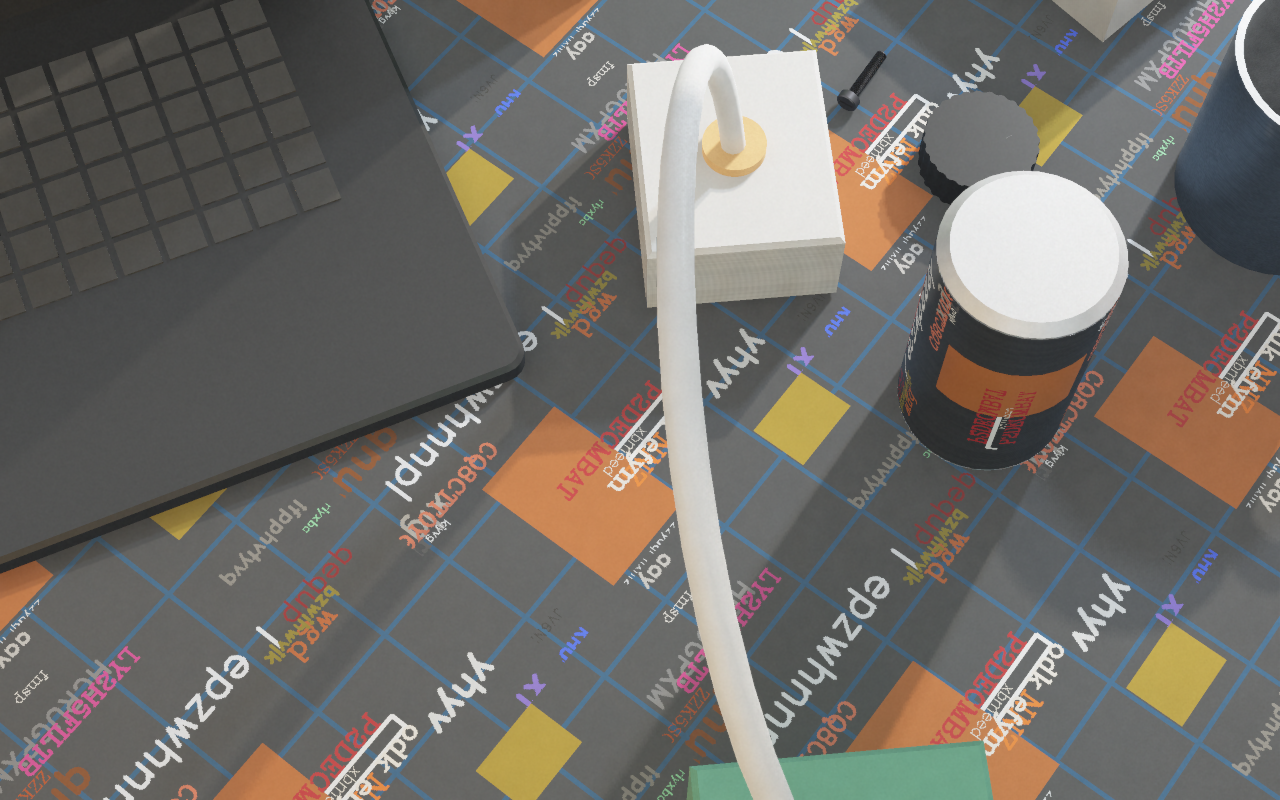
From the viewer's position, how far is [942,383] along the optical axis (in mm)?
733

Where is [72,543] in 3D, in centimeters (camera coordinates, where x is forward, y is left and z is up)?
(76.6, 21.7, -5.5)

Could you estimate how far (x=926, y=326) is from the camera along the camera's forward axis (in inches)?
28.41

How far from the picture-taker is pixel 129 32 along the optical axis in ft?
2.809

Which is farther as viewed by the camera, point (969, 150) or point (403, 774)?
point (969, 150)

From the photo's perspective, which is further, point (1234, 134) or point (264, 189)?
point (264, 189)

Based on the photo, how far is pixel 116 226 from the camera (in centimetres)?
81.5

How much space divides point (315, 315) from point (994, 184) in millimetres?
276

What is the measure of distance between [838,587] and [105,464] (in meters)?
0.285

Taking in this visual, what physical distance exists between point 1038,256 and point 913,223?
0.150m

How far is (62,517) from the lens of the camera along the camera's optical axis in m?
0.762

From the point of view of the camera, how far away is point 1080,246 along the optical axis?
2.252 feet

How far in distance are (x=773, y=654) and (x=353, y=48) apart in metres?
0.316

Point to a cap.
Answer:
[975, 142]

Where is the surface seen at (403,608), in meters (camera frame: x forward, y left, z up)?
(0.759, 0.090, -0.079)

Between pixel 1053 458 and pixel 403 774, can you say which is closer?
pixel 403 774

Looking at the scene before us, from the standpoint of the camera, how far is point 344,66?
2.785ft

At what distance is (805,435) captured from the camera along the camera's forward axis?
790 millimetres
